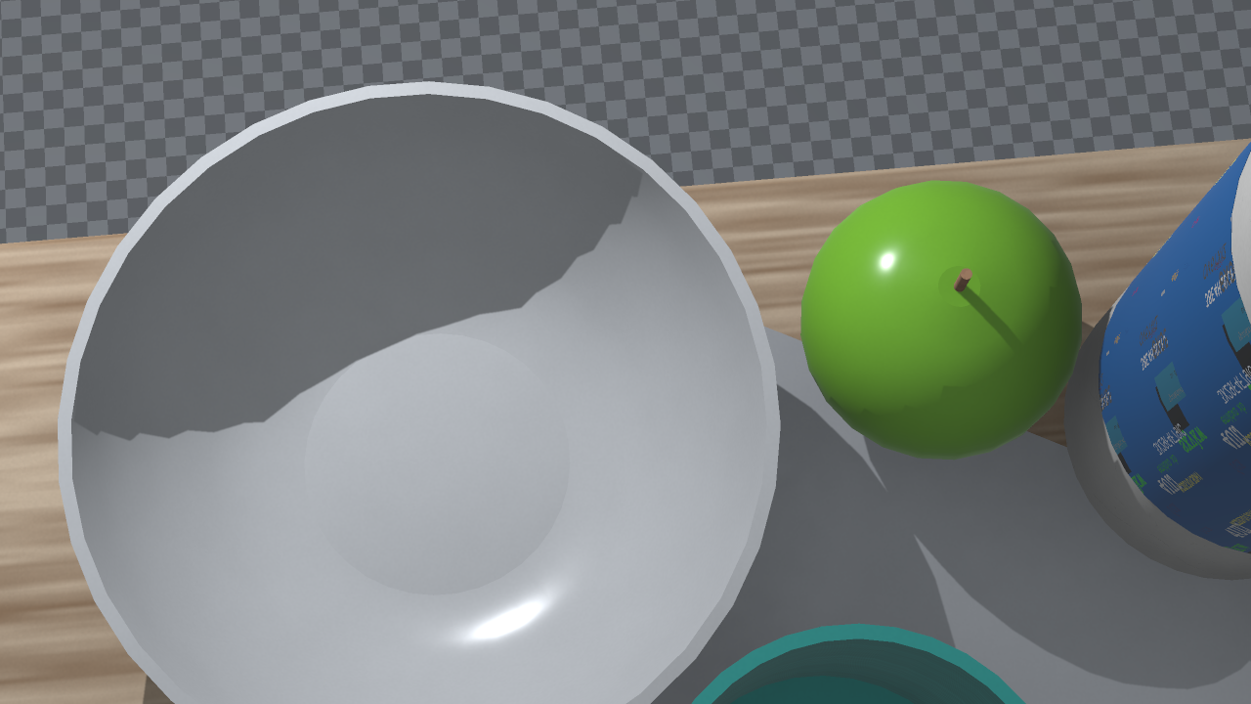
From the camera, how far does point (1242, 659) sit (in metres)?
0.51

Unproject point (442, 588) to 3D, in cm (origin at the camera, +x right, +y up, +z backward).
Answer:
(-4.3, -5.6, -51.3)

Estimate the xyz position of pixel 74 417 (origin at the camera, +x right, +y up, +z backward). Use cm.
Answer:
(-12.0, -1.4, -47.6)

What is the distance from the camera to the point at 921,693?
1.599 ft

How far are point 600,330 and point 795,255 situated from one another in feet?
0.18

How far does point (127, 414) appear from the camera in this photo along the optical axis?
1.623ft

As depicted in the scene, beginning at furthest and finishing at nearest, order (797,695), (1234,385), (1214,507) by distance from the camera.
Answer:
1. (797,695)
2. (1214,507)
3. (1234,385)

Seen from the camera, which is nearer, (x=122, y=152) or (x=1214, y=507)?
(x=1214, y=507)

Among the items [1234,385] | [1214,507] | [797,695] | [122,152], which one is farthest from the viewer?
[122,152]

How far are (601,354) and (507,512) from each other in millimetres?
44

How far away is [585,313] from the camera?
1.712 ft

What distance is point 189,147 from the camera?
1.50 m

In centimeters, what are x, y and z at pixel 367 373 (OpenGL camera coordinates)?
(-6.2, -0.5, -52.5)

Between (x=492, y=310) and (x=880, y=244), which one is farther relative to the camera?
(x=492, y=310)

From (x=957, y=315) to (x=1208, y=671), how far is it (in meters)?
0.11

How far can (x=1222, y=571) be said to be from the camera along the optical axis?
1.661 ft

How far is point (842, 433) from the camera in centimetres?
52.6

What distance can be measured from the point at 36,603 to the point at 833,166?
103.5 cm

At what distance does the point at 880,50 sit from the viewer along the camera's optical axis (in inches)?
59.70

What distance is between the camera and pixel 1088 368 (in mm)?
503

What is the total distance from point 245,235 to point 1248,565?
24.2 centimetres

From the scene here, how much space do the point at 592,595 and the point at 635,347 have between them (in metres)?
0.06
